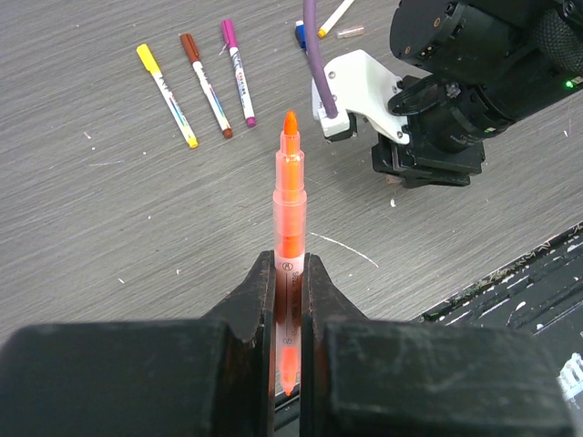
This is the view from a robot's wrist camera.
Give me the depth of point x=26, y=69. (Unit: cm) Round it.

40 cm

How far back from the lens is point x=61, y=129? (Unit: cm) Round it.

39 cm

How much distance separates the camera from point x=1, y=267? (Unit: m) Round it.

0.35 m

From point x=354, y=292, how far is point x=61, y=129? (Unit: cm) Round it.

36 cm

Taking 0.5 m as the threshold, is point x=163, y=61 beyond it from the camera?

nope

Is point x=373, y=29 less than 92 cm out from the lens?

yep

